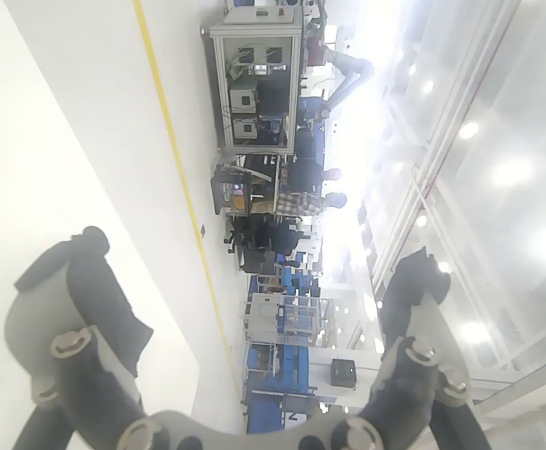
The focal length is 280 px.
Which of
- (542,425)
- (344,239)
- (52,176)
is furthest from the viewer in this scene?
(344,239)

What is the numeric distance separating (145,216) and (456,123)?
5.750m

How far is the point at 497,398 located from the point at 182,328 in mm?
4685

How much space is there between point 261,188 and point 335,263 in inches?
167.43

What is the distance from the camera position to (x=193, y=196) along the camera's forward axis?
2635 mm

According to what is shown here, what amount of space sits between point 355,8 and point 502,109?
304.0cm

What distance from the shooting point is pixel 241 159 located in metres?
3.653

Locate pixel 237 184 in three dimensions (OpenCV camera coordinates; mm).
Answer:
(-427, -440, 3269)

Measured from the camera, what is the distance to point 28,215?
0.276m

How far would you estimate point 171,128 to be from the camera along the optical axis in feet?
6.989

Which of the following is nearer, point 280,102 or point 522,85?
point 280,102

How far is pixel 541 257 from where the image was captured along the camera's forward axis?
13.154 feet

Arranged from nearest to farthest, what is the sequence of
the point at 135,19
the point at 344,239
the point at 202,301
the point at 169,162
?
1. the point at 135,19
2. the point at 169,162
3. the point at 202,301
4. the point at 344,239

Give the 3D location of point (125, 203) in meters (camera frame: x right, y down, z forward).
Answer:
(-0.829, -0.110, 1.554)

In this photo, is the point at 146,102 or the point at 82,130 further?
the point at 146,102

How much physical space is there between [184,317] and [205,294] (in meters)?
0.629

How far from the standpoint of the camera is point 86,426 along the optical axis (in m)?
0.061

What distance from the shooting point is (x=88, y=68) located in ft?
4.170

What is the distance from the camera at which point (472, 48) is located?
5.066 metres

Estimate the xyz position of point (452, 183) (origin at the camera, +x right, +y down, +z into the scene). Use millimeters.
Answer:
(3314, -724, 5628)

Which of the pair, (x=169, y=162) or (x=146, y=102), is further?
(x=169, y=162)

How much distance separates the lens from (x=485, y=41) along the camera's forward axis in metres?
4.925

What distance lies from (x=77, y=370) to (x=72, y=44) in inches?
61.51
